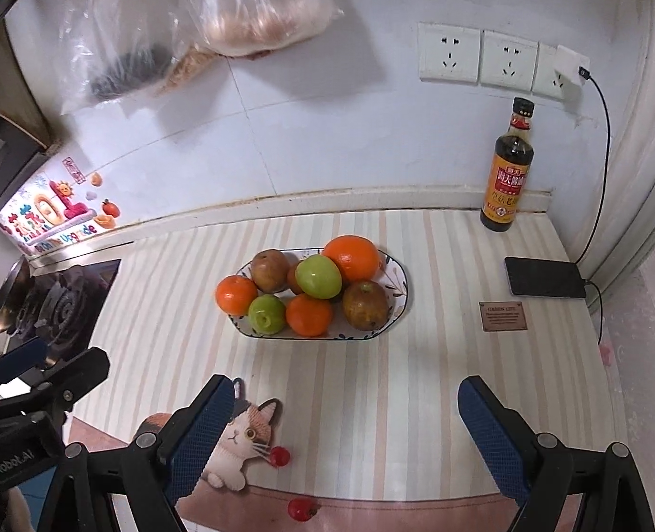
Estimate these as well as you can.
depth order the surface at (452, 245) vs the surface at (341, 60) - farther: surface at (452, 245)
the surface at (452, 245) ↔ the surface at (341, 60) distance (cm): 34.6
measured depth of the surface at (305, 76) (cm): 36.3
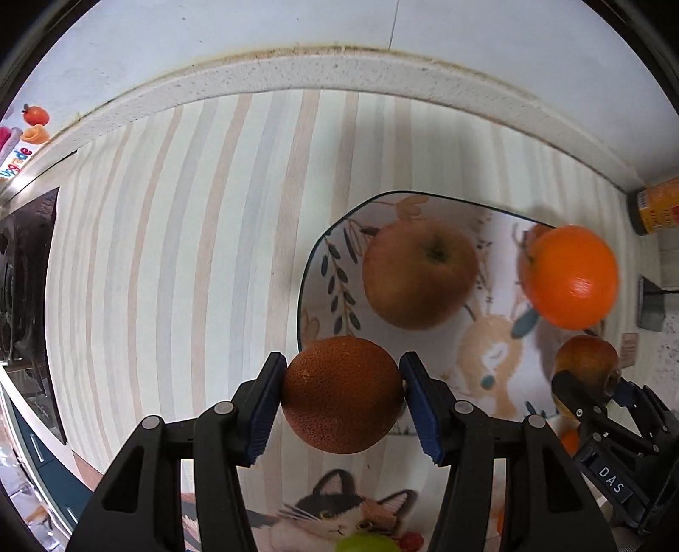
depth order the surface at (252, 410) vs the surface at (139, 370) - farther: surface at (139, 370)
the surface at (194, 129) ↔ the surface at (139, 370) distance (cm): 23.2
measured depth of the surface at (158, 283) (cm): 18.0
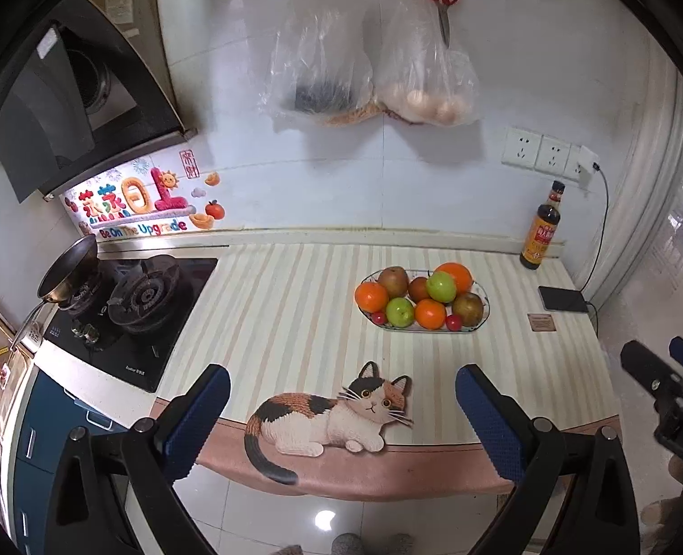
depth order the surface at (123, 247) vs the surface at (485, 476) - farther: surface at (123, 247)
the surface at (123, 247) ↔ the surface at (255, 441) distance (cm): 89.1
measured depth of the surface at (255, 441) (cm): 38.4
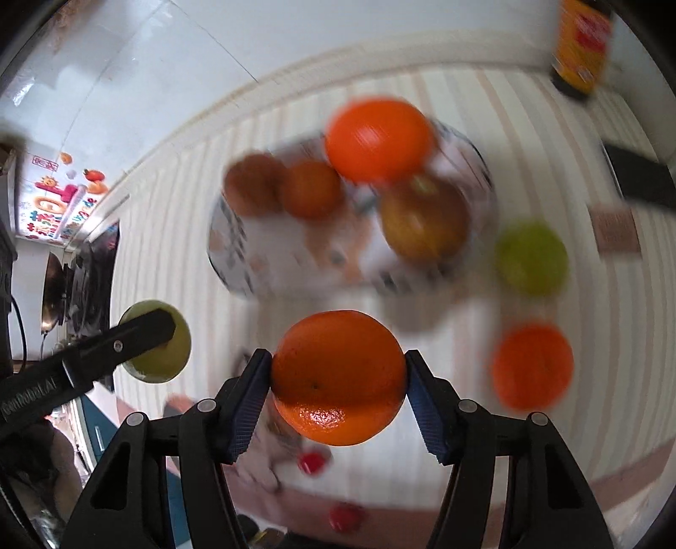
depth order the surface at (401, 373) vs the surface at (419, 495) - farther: surface at (419, 495)
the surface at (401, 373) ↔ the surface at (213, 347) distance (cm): 24.9
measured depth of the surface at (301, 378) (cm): 9.3
